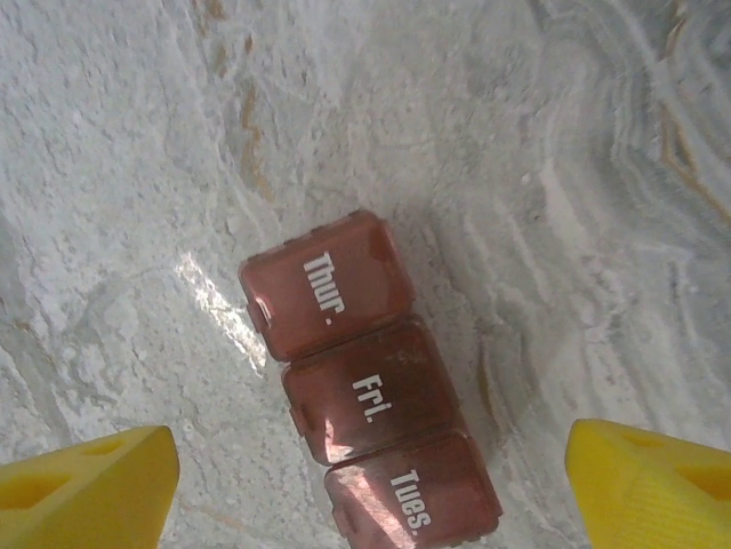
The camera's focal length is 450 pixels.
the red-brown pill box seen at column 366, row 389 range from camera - 0.110 m.
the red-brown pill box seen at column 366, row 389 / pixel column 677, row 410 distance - 0.087 m.
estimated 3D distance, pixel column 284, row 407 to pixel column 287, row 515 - 0.035 m.
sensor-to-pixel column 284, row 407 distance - 0.137 m.
